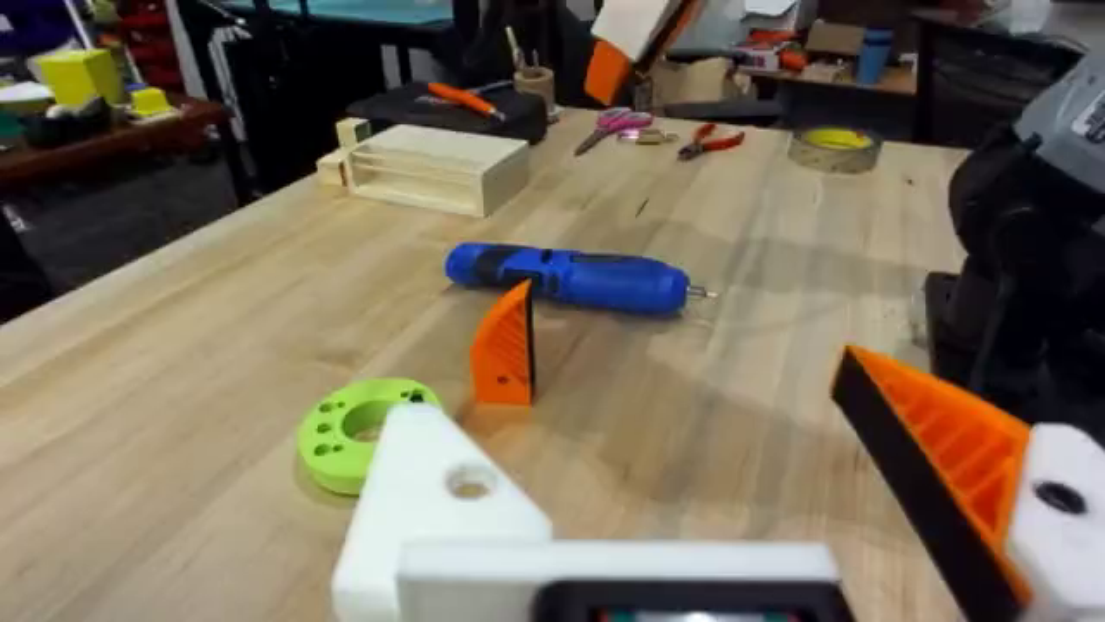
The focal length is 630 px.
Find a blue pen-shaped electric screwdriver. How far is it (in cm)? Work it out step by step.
Location: (631, 284)
Edge pixels: (448, 256), (711, 296)
Size in pixels = sqrt((711 - 448)^2 + (296 - 256)^2) = 266 px
True size ≈ 22.7 cm
Distance from the camera = focal length * true size / size in pixels = 630 * 22.7 / 266 = 53.8 cm
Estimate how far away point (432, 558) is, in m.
0.11
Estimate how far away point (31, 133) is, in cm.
122.9
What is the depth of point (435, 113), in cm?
81.4
